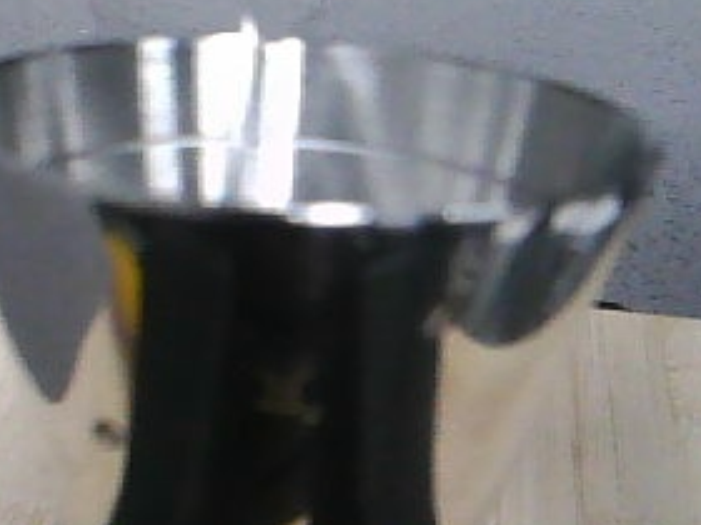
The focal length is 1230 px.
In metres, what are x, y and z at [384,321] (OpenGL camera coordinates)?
(0.002, -0.003, -0.066)

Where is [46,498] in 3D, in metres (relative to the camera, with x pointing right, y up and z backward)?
(-0.060, -0.047, -0.243)

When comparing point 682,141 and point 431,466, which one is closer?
point 431,466

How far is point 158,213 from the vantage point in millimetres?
60

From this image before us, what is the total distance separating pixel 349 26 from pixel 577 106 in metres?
0.443

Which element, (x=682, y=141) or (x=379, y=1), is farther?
(x=379, y=1)

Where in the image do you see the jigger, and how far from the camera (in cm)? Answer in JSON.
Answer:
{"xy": [291, 433], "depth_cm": 6.9}

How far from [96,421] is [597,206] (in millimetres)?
41

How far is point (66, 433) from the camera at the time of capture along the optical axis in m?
0.077

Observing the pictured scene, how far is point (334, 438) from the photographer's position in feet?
0.231

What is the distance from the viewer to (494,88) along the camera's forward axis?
0.359 ft

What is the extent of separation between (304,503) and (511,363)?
15 mm

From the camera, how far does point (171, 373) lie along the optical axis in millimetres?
67

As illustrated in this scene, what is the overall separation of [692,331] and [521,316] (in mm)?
246

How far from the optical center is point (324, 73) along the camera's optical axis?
0.333 ft

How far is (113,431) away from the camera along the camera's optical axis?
72 millimetres

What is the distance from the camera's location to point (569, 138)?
0.109m

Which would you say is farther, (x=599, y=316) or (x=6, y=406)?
(x=599, y=316)
